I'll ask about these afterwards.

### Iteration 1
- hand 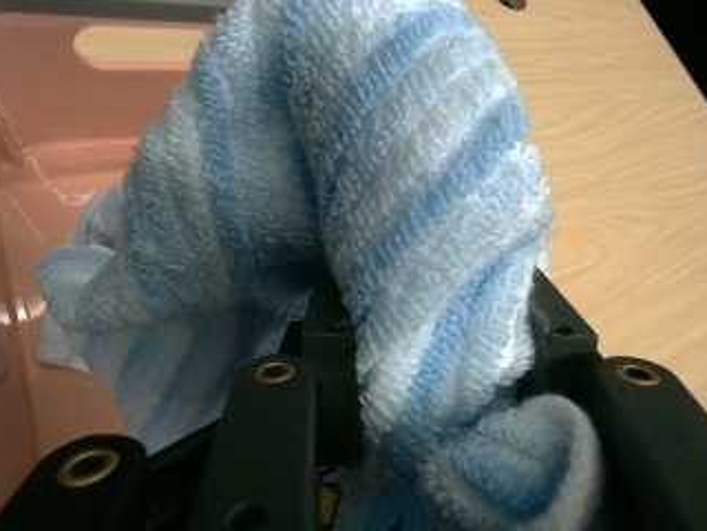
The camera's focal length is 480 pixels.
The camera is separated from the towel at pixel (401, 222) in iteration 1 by three inches.

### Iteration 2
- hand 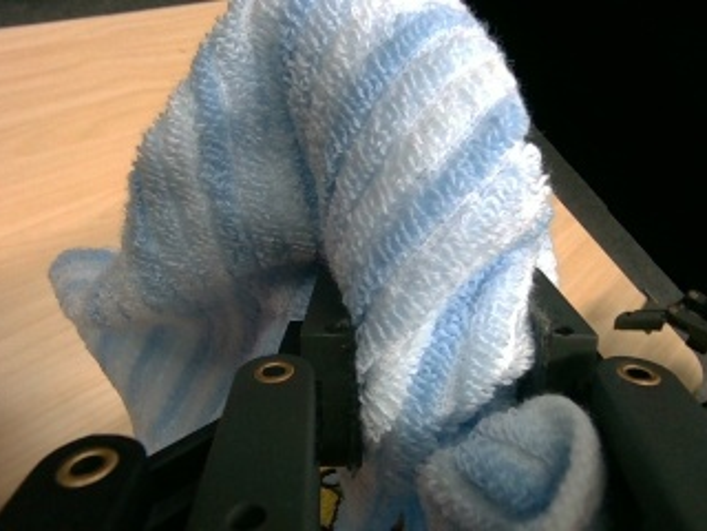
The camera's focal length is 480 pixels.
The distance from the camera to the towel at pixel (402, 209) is three inches.
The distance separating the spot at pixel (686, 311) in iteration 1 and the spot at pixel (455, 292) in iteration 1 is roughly sixteen inches.
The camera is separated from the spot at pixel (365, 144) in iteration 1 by three inches.
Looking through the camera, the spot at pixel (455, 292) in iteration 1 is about three inches away.
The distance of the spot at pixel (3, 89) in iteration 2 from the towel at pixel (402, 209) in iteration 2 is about sixteen inches.
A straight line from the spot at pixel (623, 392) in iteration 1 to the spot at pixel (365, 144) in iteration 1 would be two inches long.
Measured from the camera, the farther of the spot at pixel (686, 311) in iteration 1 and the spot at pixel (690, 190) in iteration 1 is the spot at pixel (690, 190) in iteration 1.
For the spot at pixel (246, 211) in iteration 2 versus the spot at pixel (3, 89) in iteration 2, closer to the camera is the spot at pixel (246, 211) in iteration 2.
